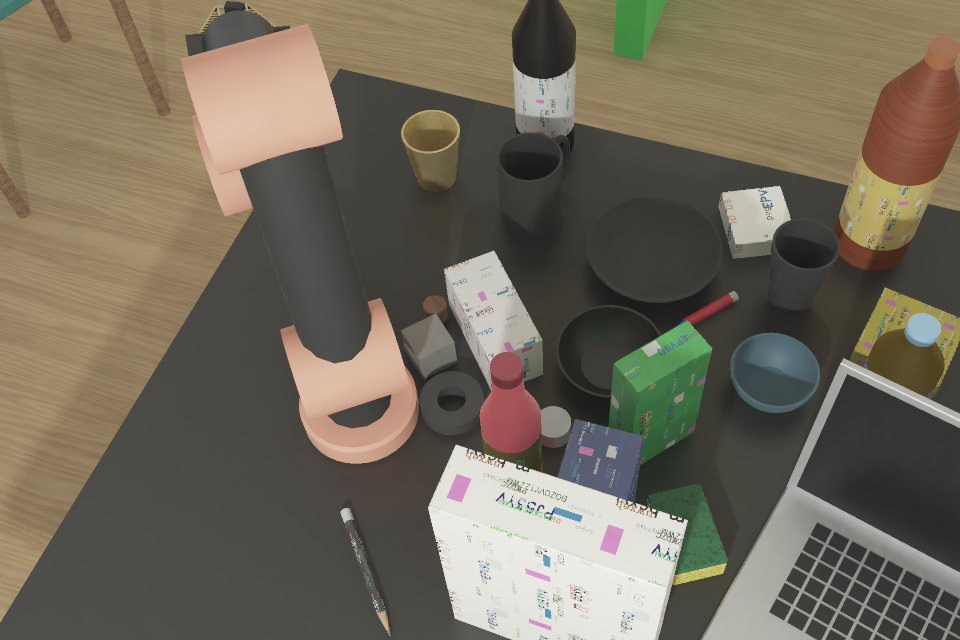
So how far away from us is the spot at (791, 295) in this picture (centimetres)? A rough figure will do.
124
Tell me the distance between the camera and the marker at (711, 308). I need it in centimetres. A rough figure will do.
128
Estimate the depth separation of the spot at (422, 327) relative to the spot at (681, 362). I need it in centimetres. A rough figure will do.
20
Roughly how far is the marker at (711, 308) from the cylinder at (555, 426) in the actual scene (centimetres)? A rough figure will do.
24
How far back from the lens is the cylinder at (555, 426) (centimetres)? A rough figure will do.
119
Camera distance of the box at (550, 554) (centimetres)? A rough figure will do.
86
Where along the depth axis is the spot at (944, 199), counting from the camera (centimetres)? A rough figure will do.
220
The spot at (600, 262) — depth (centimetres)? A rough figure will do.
132
